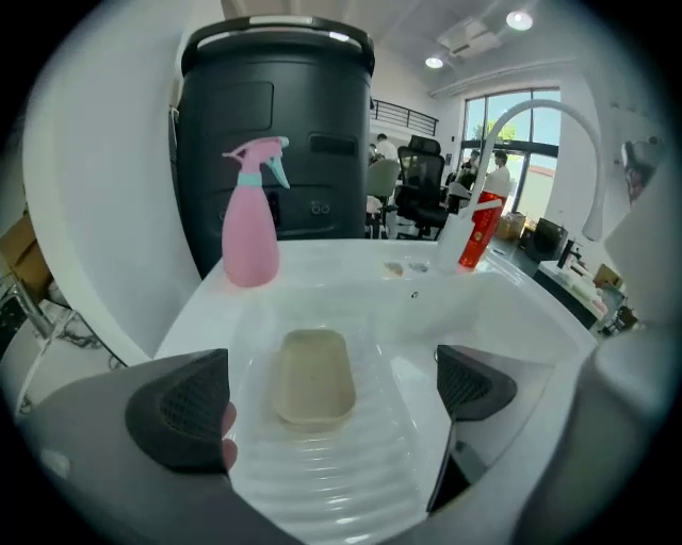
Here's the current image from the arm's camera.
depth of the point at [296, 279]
Roughly 0.248 metres
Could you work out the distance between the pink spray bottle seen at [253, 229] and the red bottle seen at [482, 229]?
Roughly 0.432 metres
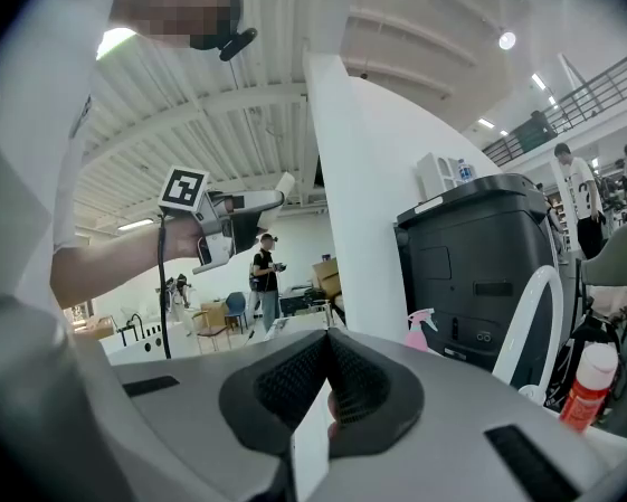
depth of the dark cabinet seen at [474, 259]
Roughly 0.382 metres
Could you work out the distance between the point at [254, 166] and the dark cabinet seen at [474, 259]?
Roughly 2.900 metres
